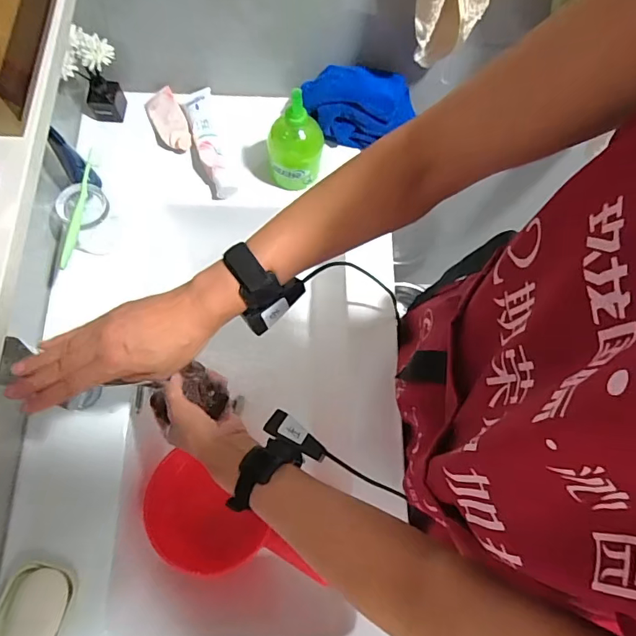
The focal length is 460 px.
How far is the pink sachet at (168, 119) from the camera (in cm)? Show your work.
Edge pixels: (158, 90), (183, 153)
Real span ≈ 11.0 cm
Span in the image = sqrt((183 - 158)^2 + (153 - 90)^2) = 68 px
Depth = focal length * real span / span in the image = 460 * 11.0 / 68 = 74.4 cm
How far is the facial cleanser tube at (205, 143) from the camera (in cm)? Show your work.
Edge pixels: (192, 93), (223, 199)
Real span ≈ 17.7 cm
Span in the image = sqrt((223 - 192)^2 + (199 - 93)^2) = 110 px
Depth = focal length * real span / span in the image = 460 * 17.7 / 110 = 74.0 cm
